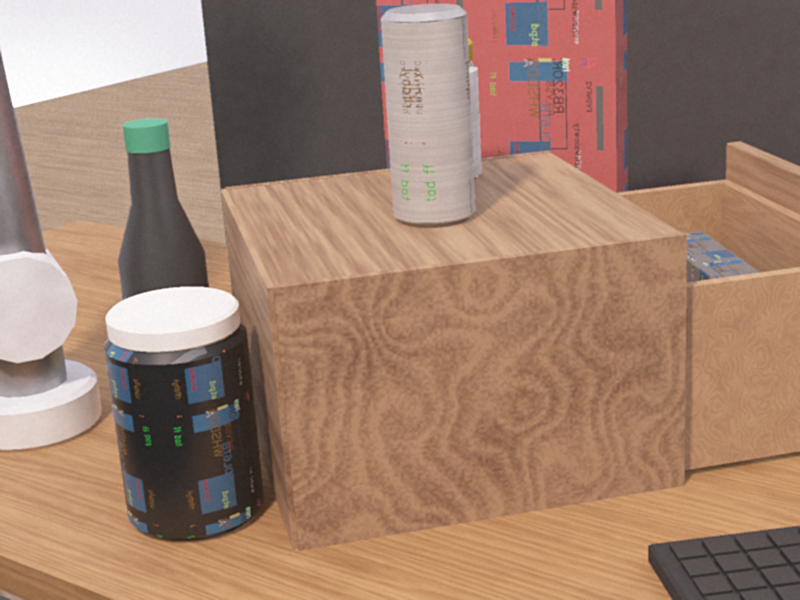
The estimated depth of the jar at pixel (184, 413) from the camera is 796 mm.
Taking depth into account, the can at pixel (429, 114) and the jar at pixel (184, 413) are 234 mm apart.
In this image, the depth of the can at pixel (429, 114) is roughly 825 mm.
In this image, pixel (341, 169) is behind pixel (371, 392) by roughly 861 mm.
In this image, the depth of pixel (182, 554) is roughly 815 mm.
Seen from the camera, pixel (218, 87) lies at a depth of 1729 mm.
From the viewpoint of this photo, pixel (704, 277) is 945 mm away.
